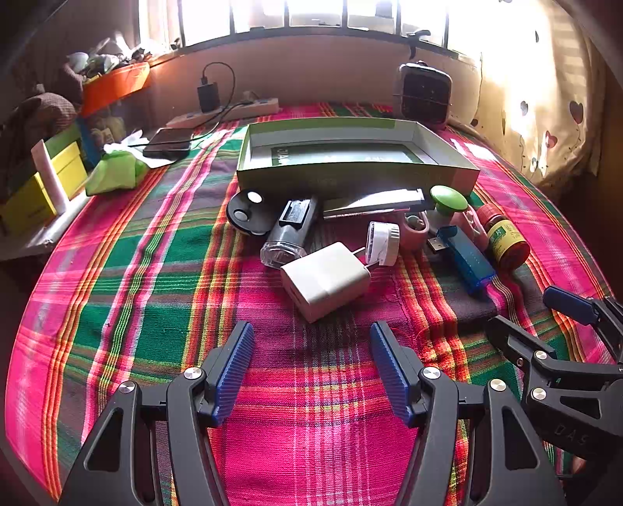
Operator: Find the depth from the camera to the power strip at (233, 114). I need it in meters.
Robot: The depth is 0.418 meters.
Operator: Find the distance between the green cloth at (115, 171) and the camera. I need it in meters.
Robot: It's roughly 0.219 meters from the lens.
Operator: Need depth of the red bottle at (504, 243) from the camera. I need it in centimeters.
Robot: Roughly 13.8 centimeters from the viewpoint.
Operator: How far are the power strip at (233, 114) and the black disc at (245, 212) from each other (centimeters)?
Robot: Estimated: 39.6 centimeters.
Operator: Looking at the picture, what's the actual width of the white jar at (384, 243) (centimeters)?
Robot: Roughly 2.0 centimeters.
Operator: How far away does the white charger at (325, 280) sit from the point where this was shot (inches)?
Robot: About 4.9 inches.
